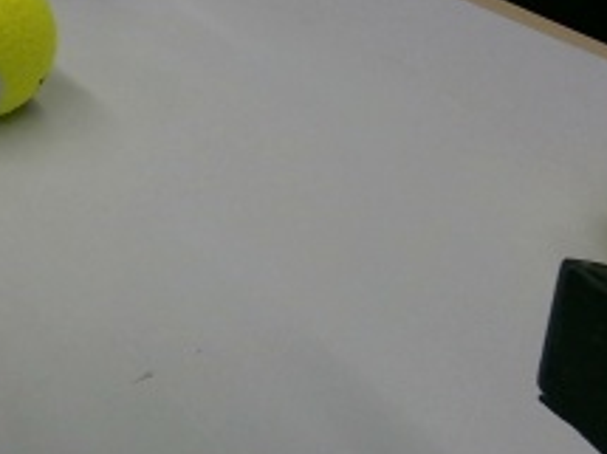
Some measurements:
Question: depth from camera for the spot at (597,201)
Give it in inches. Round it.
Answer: 12 in

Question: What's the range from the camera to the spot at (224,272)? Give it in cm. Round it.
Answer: 21 cm

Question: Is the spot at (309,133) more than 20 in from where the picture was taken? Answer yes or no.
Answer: No

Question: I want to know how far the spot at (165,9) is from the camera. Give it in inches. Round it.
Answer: 14 in

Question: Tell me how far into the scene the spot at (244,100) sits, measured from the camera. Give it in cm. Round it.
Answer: 30 cm

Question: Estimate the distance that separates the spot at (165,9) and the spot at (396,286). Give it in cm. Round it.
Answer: 23 cm

